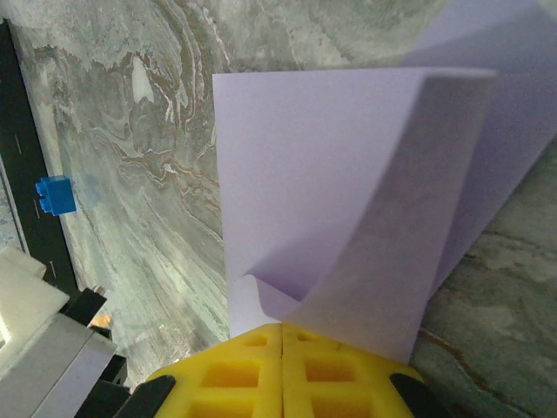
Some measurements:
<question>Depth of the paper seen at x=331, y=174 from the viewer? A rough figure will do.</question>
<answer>3 inches</answer>
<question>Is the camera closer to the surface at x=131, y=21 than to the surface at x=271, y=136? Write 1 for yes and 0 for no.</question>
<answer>0</answer>
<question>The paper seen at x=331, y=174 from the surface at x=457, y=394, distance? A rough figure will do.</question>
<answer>2 inches</answer>
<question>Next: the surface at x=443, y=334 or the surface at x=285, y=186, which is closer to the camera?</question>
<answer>the surface at x=443, y=334</answer>
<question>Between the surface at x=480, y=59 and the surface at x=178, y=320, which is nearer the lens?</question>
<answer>the surface at x=480, y=59</answer>
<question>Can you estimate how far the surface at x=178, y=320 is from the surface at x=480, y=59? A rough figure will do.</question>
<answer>6 inches</answer>
